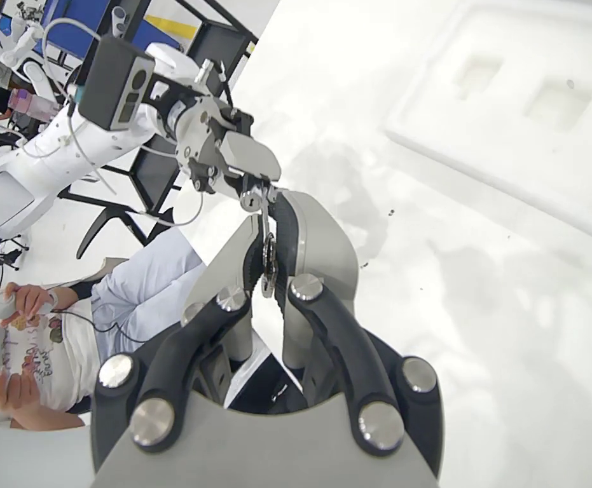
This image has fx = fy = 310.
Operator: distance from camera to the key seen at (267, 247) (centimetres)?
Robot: Around 11.6 cm.
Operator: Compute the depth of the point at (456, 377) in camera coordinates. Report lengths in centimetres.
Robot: 36.5 cm or so.
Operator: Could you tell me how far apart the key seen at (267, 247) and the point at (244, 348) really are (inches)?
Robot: ~1.5 in
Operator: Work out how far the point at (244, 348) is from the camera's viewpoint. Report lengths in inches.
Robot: Depth: 3.6 in.
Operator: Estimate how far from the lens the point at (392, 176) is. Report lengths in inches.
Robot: About 17.0 in.
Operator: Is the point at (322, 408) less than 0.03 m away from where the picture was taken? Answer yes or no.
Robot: no
